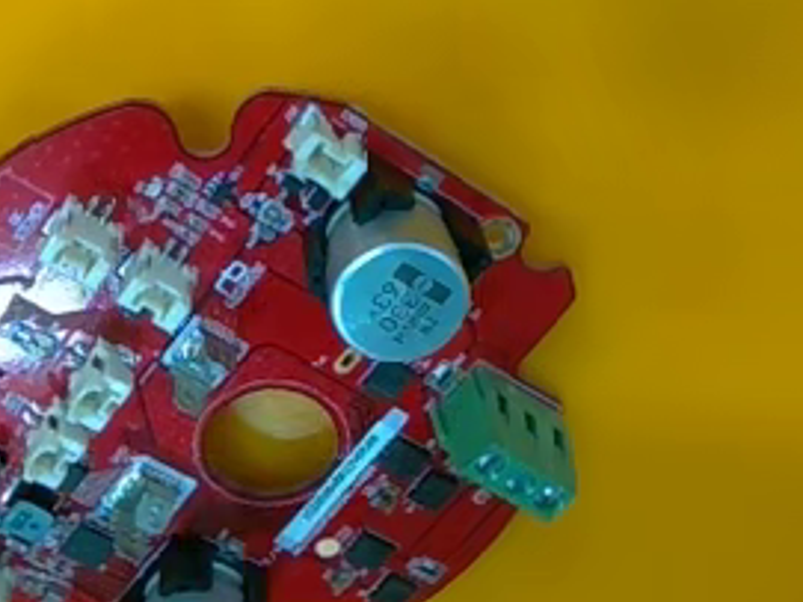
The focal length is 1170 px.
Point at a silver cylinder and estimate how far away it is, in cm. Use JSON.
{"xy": [392, 286], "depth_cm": 13.1}
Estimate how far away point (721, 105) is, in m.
0.146
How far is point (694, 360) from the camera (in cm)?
15.8
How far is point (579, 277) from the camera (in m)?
0.156
